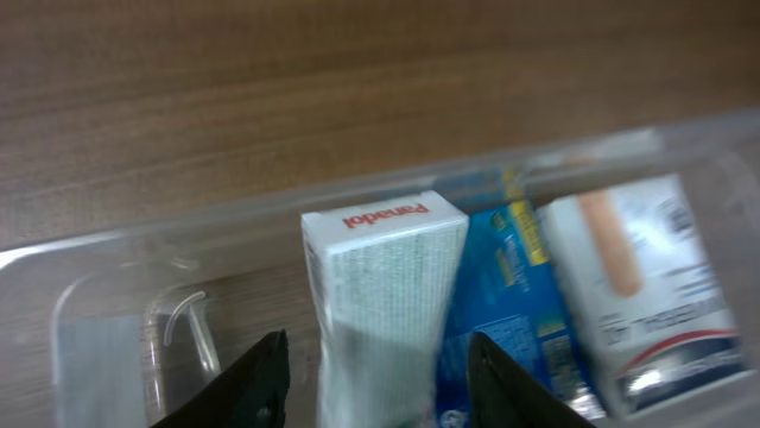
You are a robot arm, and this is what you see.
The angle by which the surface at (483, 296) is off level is 5 degrees.
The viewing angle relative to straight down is 15 degrees.
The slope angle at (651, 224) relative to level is 5 degrees.
